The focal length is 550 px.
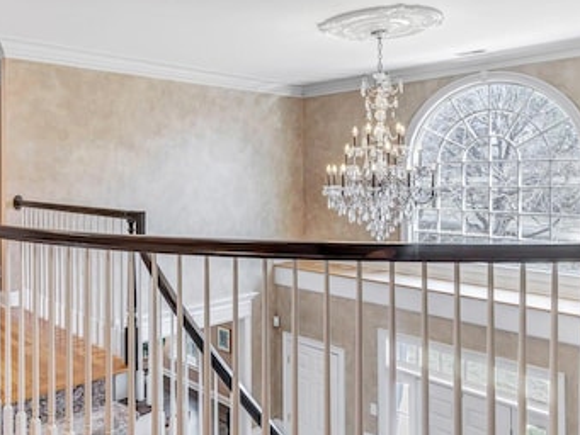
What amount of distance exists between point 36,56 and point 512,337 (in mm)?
4856

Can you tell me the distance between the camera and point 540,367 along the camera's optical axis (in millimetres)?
4858

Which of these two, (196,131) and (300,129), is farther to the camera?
(300,129)

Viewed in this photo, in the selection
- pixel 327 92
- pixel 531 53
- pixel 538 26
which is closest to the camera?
pixel 538 26

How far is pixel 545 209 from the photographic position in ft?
19.1

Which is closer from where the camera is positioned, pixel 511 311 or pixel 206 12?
pixel 206 12

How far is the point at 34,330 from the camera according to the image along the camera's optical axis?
2021 mm

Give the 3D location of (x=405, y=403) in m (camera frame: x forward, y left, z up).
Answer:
(5.77, -1.12, -1.88)

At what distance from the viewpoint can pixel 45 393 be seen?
9.68 feet

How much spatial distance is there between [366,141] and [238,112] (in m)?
2.24

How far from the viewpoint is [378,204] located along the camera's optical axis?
4.62 meters

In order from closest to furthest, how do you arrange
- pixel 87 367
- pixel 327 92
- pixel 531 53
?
1. pixel 87 367
2. pixel 531 53
3. pixel 327 92

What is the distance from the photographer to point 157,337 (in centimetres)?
190

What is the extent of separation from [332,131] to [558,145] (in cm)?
246

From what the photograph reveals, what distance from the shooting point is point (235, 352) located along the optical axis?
180 cm

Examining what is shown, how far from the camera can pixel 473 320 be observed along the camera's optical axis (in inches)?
210

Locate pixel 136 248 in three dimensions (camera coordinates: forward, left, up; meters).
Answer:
(1.79, 0.52, -0.11)

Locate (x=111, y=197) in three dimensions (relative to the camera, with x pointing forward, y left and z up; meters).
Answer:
(5.22, 1.77, 0.20)

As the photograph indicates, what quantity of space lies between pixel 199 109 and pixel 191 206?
1.10 meters

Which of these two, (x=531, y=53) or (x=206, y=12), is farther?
(x=531, y=53)

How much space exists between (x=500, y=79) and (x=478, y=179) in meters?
1.02

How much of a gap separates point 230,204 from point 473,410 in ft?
10.8

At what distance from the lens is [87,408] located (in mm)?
1943
